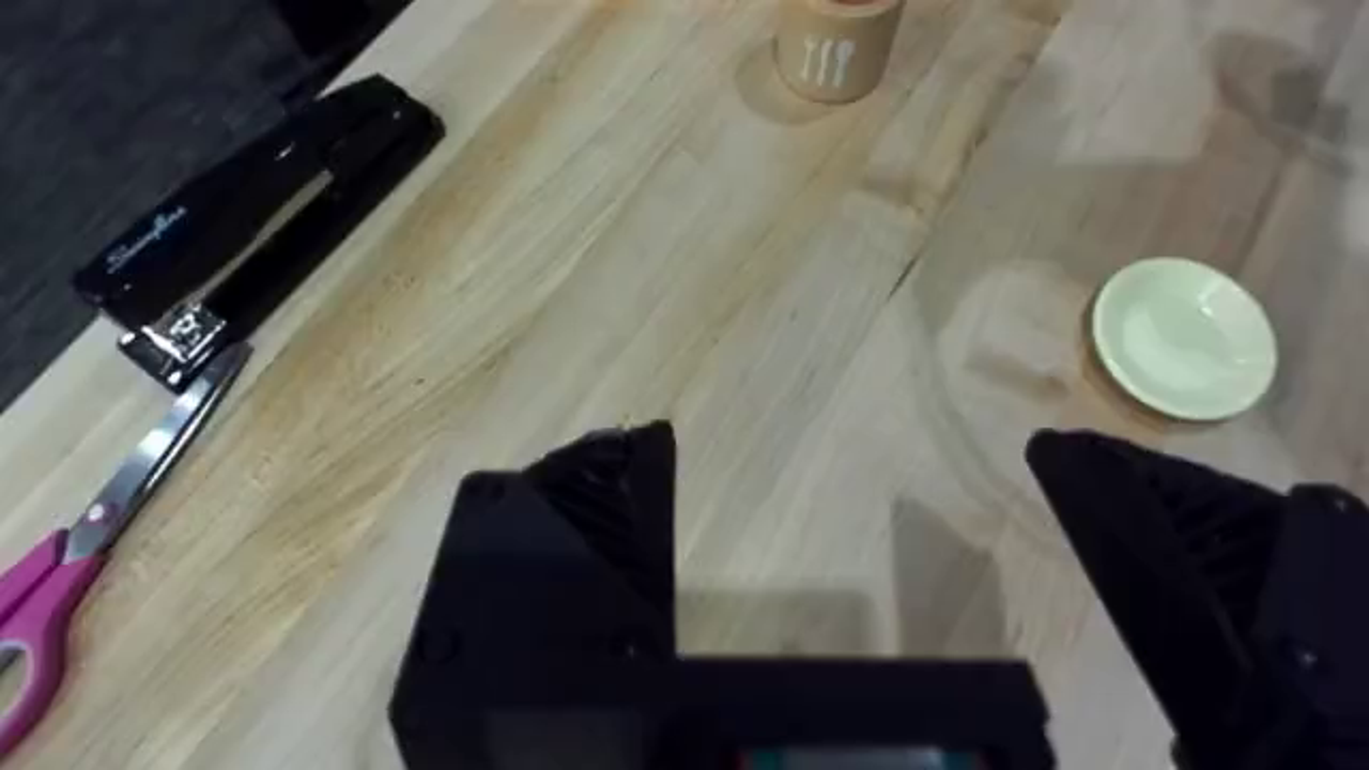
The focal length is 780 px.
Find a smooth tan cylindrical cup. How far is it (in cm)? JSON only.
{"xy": [831, 50], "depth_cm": 38.3}
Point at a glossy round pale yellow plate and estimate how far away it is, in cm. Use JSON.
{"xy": [1183, 339], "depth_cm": 35.9}
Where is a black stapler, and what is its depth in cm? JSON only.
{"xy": [255, 225], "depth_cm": 34.7}
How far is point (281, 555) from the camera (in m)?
0.333
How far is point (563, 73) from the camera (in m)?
0.426
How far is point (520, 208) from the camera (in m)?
0.394
